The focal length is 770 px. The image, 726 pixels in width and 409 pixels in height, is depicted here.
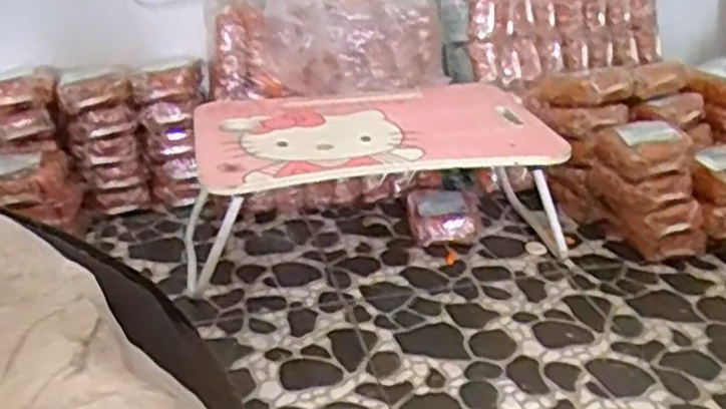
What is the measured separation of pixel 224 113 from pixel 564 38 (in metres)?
0.671

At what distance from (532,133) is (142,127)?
2.300ft

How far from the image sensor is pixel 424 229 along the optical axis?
1.379 m

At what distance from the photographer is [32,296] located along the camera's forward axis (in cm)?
77.1

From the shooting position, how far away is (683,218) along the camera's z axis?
128.1 centimetres

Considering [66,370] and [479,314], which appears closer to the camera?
[66,370]

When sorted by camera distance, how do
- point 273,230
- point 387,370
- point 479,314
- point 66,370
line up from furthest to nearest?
point 273,230 > point 479,314 > point 387,370 > point 66,370

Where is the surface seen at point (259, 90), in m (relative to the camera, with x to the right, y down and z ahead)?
(-0.184, -0.202, 1.369)

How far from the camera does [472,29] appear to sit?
56.68 inches

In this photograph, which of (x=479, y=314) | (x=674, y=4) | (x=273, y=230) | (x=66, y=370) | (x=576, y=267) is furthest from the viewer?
(x=674, y=4)

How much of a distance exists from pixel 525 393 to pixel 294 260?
0.484 m

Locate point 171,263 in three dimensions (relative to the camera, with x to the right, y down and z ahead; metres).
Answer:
(-0.327, 0.100, 1.322)

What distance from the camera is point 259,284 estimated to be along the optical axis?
130.6cm

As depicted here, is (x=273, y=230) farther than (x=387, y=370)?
Yes

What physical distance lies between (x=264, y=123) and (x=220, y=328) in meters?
0.342

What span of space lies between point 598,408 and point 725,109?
66.9 cm

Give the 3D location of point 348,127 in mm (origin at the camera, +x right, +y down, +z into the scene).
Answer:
(-24, -125, 1262)

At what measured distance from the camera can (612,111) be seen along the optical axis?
54.91 inches

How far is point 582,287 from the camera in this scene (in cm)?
127.8

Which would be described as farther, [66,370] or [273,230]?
[273,230]

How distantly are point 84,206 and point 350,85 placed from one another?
52.4 centimetres

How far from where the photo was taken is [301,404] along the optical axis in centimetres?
103.8

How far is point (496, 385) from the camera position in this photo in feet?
3.510
